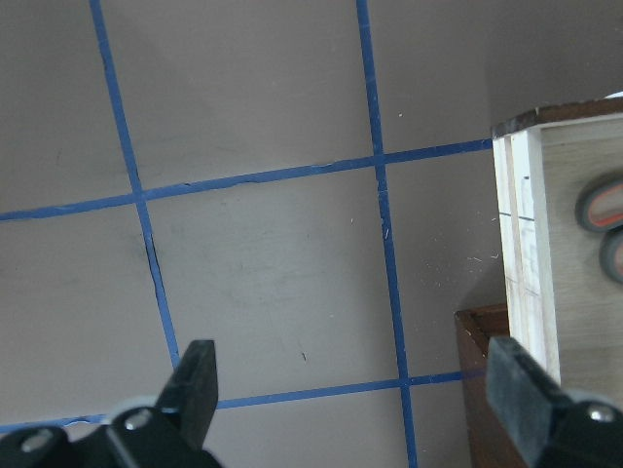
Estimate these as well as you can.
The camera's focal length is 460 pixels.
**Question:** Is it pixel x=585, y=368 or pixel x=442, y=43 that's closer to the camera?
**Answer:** Pixel x=585, y=368 is in front.

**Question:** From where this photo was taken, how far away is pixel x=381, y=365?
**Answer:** Approximately 0.481 metres.

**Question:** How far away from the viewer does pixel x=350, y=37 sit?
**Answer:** 0.414 metres.

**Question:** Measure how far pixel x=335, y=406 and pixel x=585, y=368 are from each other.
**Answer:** ~0.253 metres

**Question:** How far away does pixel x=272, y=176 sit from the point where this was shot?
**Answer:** That's 0.442 metres.

